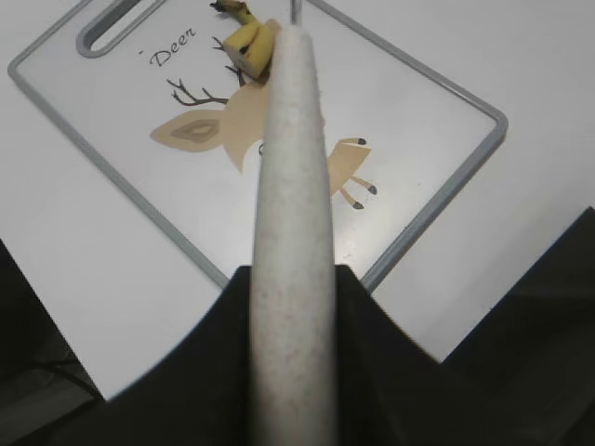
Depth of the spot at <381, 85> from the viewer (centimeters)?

34.4 centimeters

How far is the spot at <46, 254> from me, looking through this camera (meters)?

0.346 meters

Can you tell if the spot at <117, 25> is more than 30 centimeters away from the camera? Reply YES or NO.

YES

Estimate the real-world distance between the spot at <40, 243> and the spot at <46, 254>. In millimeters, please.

11 millimeters

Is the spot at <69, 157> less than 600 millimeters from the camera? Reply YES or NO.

YES

